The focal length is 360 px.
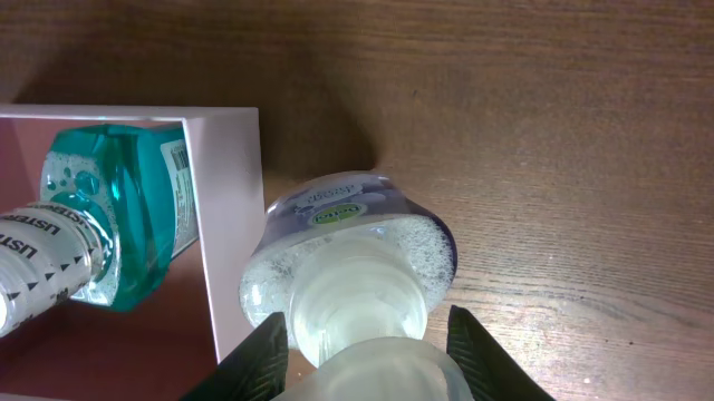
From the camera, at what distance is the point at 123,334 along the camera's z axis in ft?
1.023

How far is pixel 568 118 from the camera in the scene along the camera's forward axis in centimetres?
22.9

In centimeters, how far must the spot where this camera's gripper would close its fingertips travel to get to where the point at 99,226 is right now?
10.0

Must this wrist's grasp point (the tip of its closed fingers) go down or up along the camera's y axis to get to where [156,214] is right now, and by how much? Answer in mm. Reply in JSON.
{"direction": "up", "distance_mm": 28}

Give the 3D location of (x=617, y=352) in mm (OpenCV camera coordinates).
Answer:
(202, 118, 275)

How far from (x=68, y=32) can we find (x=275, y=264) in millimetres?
248

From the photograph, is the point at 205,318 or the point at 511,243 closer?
the point at 511,243

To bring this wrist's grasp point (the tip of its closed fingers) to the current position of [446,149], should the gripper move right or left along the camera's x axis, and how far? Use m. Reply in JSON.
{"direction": "right", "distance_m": 0.063}

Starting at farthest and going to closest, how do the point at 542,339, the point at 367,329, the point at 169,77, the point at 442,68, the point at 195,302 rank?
1. the point at 195,302
2. the point at 542,339
3. the point at 169,77
4. the point at 442,68
5. the point at 367,329

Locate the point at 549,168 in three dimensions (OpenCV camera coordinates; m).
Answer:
(0.130, -0.020, 0.240)

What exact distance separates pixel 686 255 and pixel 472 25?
8.48 inches

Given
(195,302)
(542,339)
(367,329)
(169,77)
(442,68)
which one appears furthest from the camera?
(195,302)

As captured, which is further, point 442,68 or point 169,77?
point 169,77

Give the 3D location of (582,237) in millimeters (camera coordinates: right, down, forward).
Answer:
(160, 27, 251)

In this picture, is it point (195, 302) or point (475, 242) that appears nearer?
point (475, 242)

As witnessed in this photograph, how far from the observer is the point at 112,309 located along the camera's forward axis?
0.148 meters

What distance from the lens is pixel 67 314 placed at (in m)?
0.316

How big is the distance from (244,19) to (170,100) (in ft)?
0.256

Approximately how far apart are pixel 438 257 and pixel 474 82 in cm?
14.4

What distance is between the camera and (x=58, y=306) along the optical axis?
0.314 meters

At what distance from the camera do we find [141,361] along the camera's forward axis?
0.284 metres

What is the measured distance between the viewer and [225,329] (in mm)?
205

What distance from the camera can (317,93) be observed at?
24.1 cm

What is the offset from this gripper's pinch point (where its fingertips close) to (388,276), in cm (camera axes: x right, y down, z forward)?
(1.1, -1.2, 1.4)

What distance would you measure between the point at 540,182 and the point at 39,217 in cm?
26.0

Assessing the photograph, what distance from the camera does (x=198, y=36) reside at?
0.238 metres

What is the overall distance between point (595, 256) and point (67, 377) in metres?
0.391
